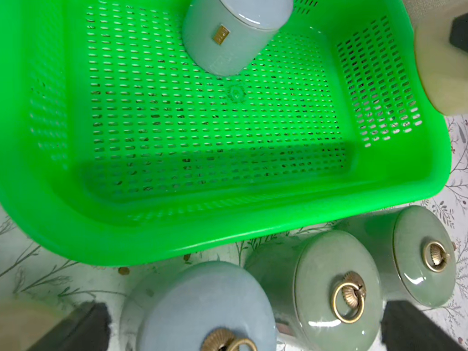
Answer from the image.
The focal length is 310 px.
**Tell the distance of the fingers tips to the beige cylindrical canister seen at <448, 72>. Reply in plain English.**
My estimate: 19.8 cm.

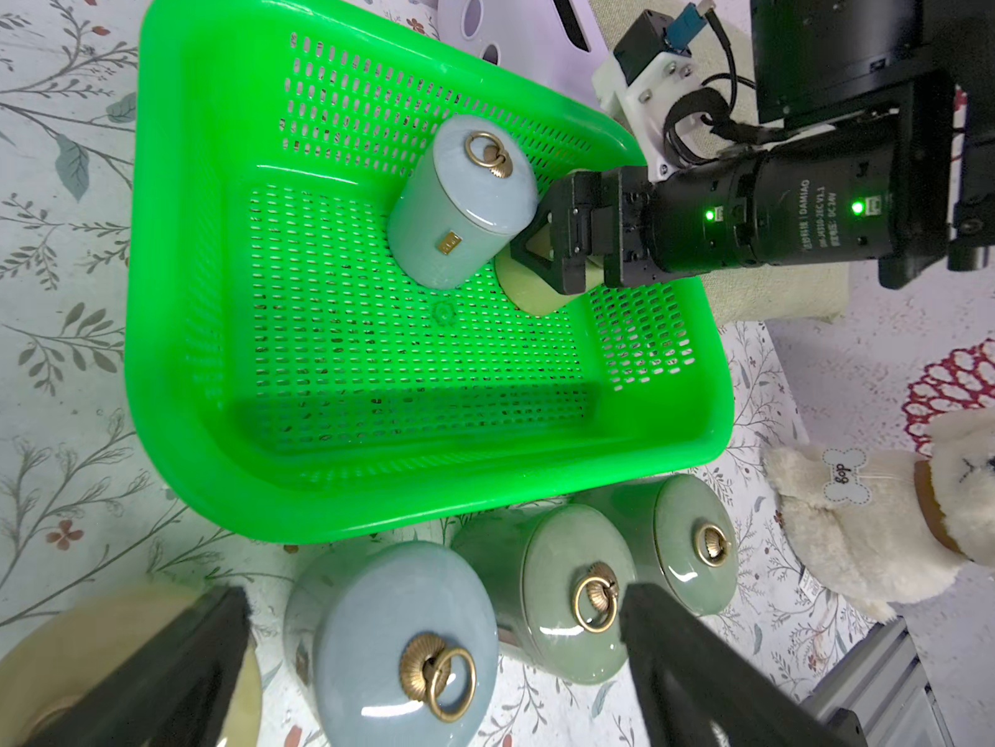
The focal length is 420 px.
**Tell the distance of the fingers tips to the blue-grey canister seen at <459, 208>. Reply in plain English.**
My estimate: 21.1 cm.

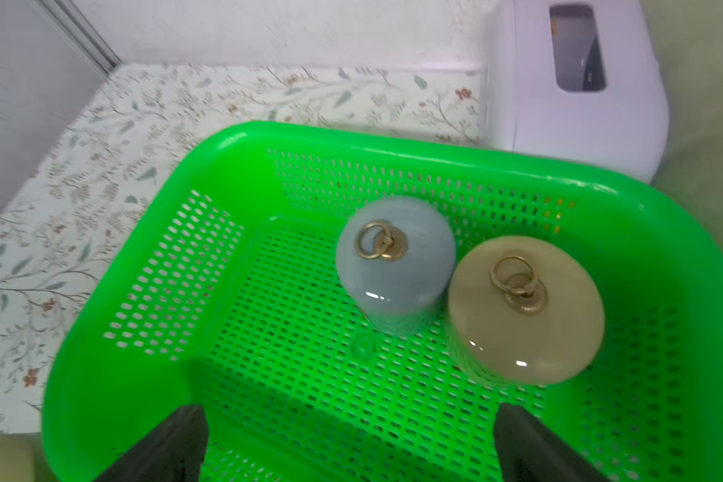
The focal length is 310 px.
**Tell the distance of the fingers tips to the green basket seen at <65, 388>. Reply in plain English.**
My estimate: 22.7 cm.

